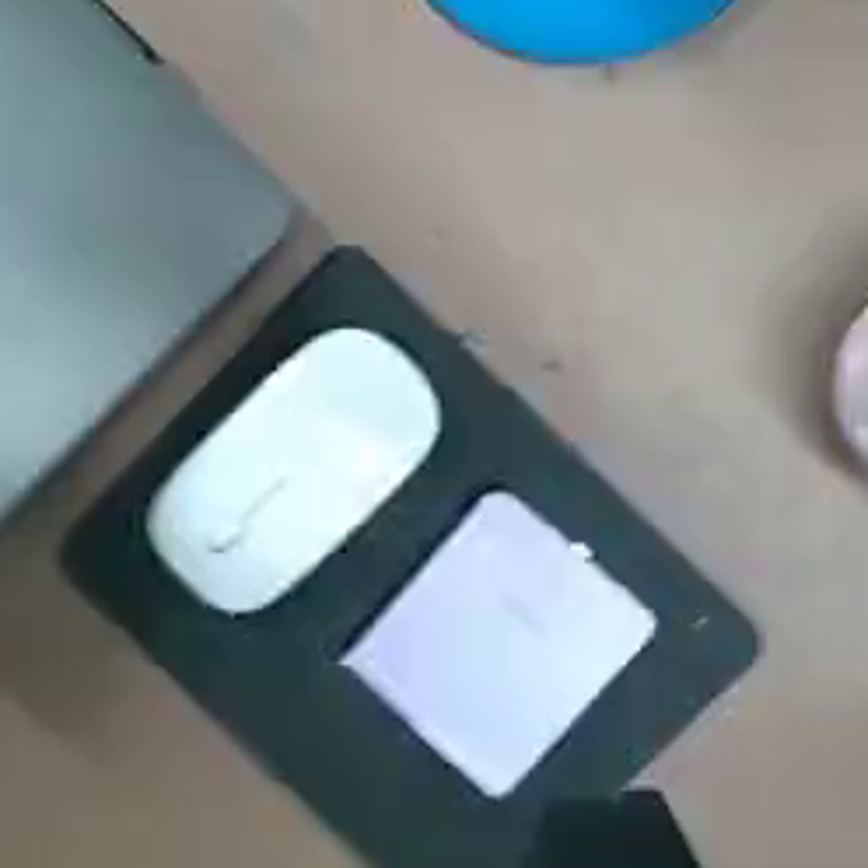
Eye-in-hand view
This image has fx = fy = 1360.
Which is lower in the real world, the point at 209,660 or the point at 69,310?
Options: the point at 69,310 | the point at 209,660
the point at 209,660

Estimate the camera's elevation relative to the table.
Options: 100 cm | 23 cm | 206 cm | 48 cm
48 cm

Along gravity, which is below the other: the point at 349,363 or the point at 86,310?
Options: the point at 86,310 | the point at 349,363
the point at 349,363

